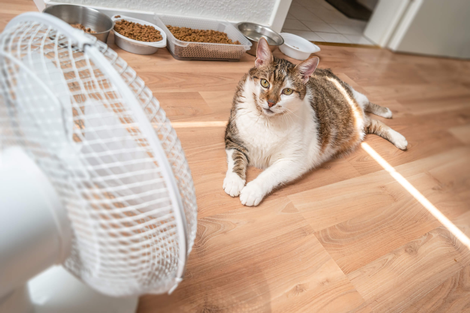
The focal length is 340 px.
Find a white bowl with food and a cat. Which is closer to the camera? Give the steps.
White bowl with food: at (137, 43), depth ≈ 90.0 cm
Cat: at (293, 124), depth ≈ 68.5 cm
Comparison: 68.5 < 90.0
Answer: cat
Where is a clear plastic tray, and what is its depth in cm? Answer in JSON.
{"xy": [203, 47], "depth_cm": 96.9}
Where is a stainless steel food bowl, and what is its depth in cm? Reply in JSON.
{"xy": [83, 18], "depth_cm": 93.0}
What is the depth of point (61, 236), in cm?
33.5
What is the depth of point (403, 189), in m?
0.798
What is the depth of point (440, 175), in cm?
85.5
